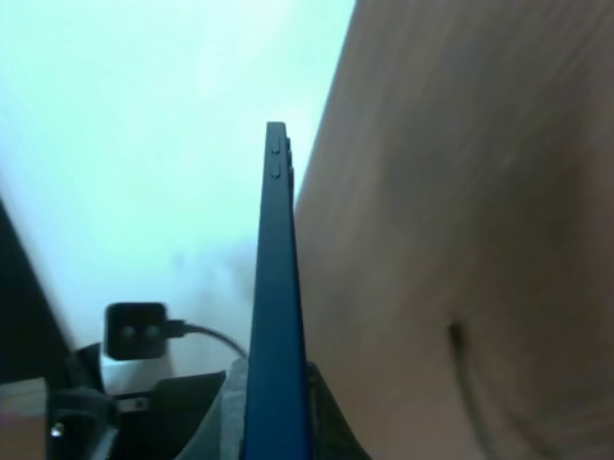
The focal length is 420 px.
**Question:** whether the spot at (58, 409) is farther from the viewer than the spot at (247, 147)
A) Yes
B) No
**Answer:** B

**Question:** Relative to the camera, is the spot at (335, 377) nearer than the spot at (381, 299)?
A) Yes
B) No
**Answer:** B

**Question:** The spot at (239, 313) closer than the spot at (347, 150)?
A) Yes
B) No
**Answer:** B

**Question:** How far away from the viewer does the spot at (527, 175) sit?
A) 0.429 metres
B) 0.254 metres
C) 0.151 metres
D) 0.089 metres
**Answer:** B

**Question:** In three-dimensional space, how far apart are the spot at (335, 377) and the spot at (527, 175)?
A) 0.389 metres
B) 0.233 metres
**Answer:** A

